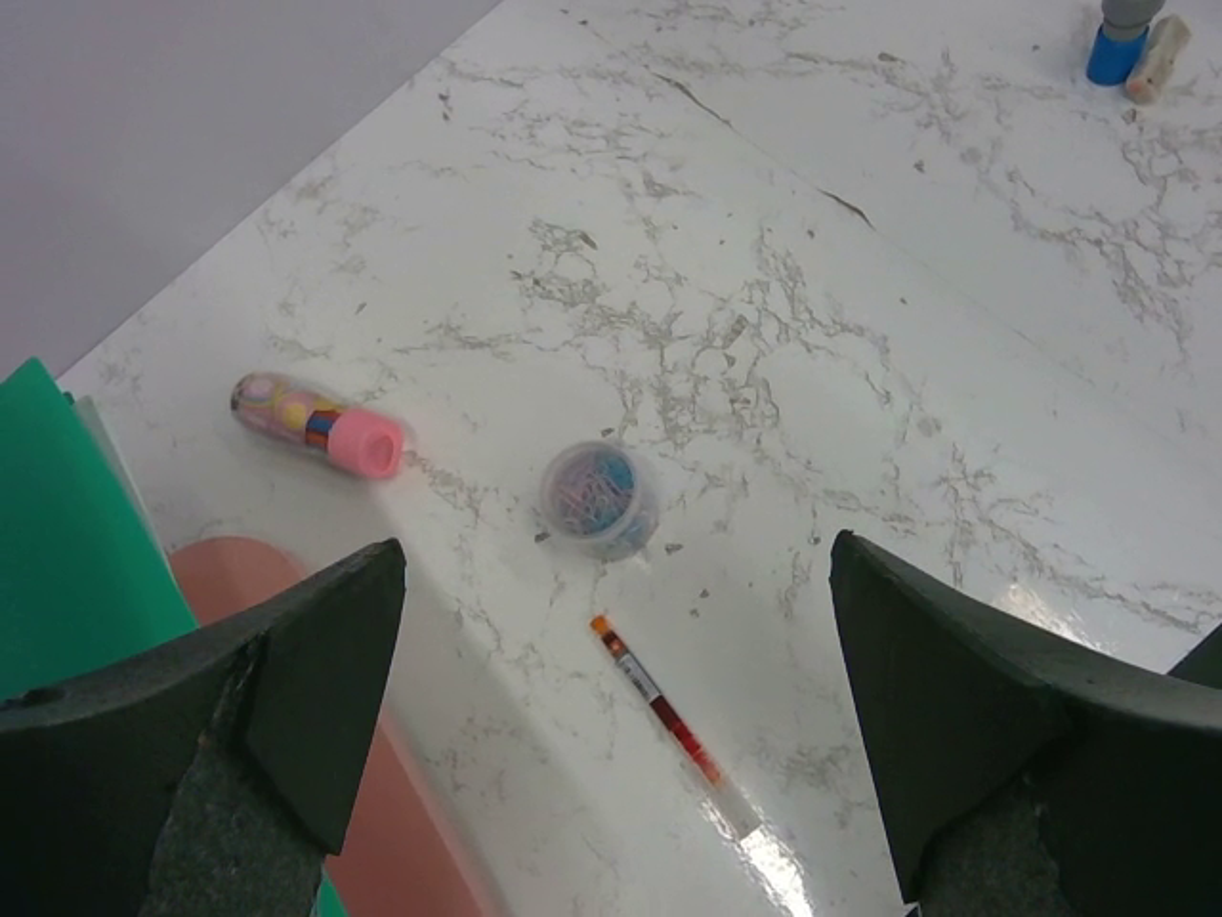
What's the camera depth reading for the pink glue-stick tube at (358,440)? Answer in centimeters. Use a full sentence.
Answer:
The pink glue-stick tube at (358,440) sits 48.8 centimeters from the camera.
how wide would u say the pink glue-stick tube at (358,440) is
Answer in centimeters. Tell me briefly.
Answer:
The pink glue-stick tube at (358,440) is roughly 3.6 centimeters across.
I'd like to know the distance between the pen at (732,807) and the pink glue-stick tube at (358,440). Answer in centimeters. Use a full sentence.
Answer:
A string stretched from the pen at (732,807) to the pink glue-stick tube at (358,440) would measure 31.8 centimeters.
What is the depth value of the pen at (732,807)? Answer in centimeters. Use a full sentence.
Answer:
From the viewpoint of this photo, the pen at (732,807) is 39.5 centimeters away.
